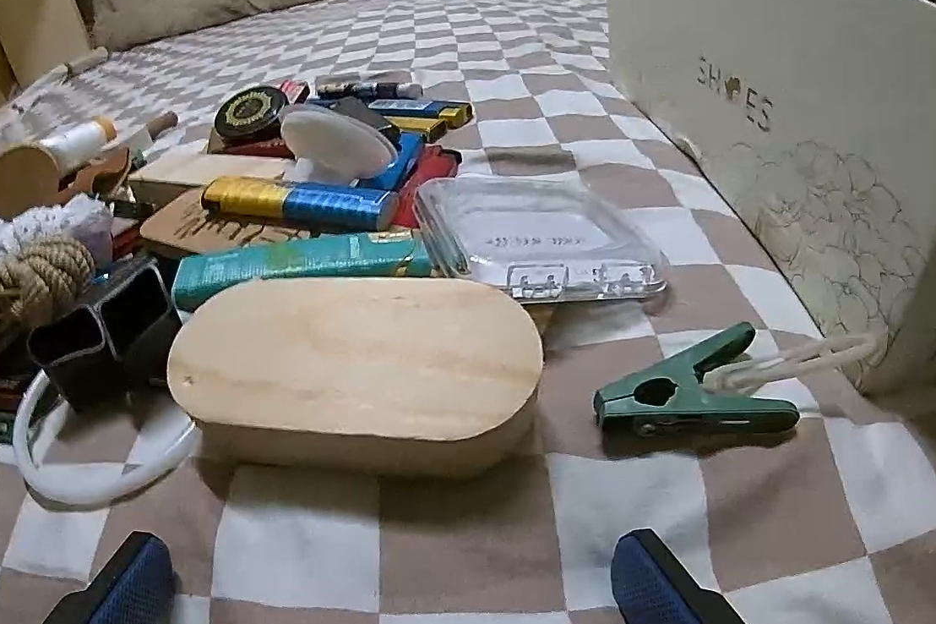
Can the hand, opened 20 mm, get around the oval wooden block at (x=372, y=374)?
No
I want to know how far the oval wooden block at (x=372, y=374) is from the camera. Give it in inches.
Roughly 4.4 in.
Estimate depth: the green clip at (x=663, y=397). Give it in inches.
That's 4.5 in.
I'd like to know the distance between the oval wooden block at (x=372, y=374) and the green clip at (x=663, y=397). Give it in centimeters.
roughly 7.0 cm
